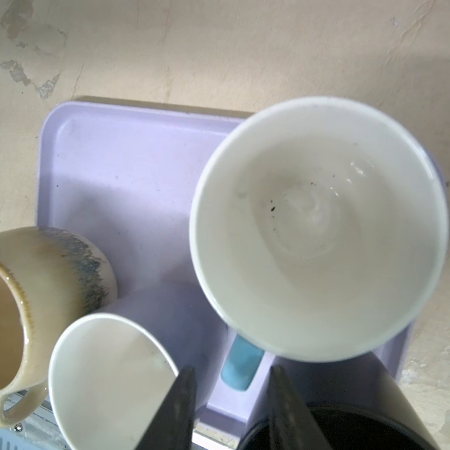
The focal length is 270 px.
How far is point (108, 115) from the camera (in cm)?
22.1
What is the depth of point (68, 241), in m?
0.189
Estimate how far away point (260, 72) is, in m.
0.191
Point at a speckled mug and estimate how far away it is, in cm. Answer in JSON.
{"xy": [12, 288], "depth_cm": 14.8}
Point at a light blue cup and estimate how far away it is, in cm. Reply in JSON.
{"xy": [319, 217], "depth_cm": 17.5}
